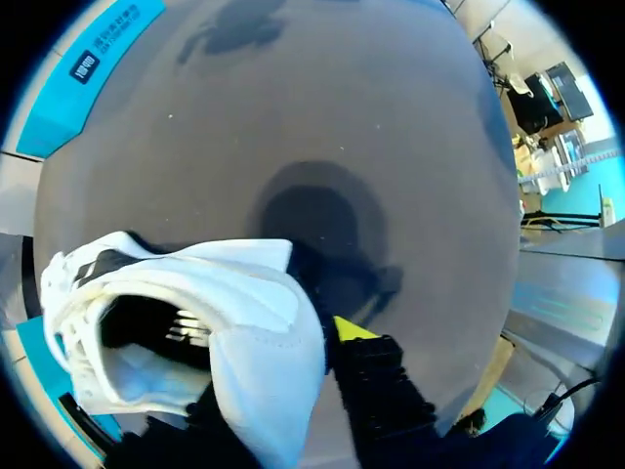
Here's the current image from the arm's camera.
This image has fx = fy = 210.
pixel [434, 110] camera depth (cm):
15
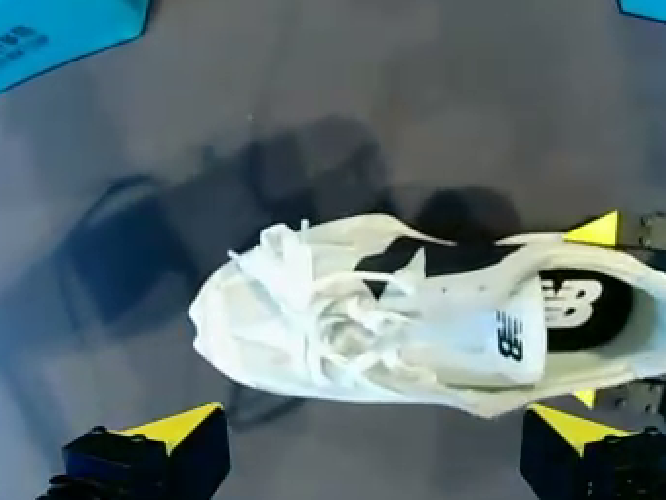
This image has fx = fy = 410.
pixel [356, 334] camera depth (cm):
20
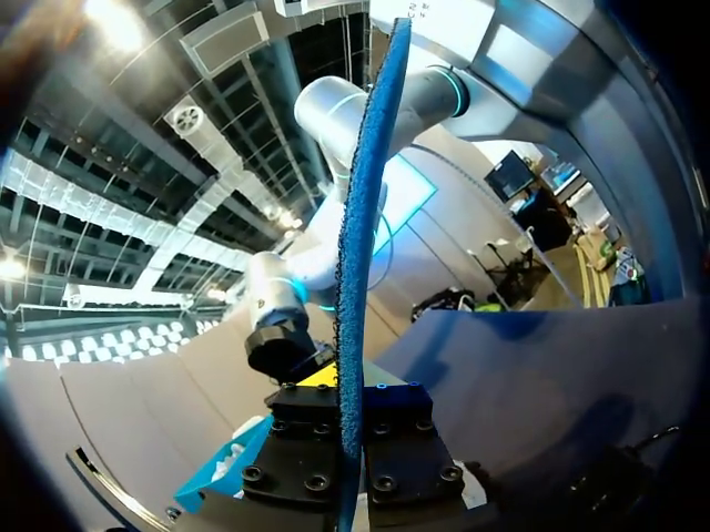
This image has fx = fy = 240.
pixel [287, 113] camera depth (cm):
384
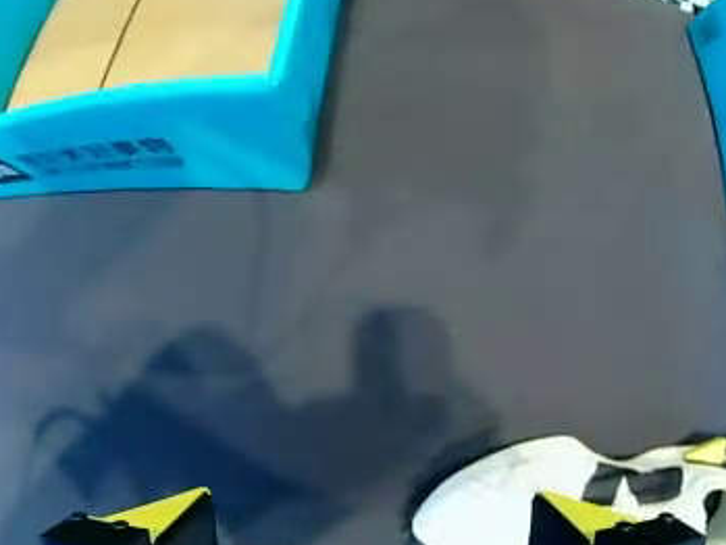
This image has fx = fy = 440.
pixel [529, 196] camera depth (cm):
33
